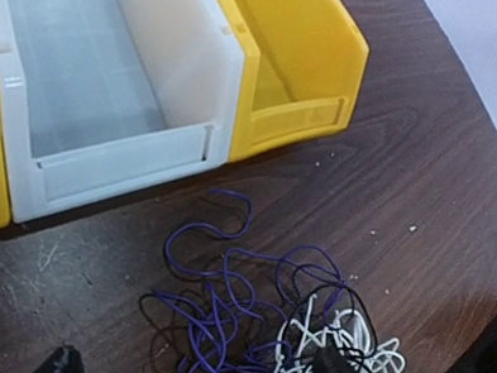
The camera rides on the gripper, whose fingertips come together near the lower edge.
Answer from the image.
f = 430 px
State the distance between the gripper fingertips and the white plastic bin near (119, 53).
Options: 10.1 cm | 21.8 cm
=> 21.8 cm
Is the gripper's aim off the yellow plastic bin near (301, 41) by no more than 5.1 cm?
Options: No | Yes
=> No
Camera distance of the yellow plastic bin near (301, 41)?
Options: 65.6 cm | 7.1 cm | 31.3 cm | 15.0 cm
=> 31.3 cm
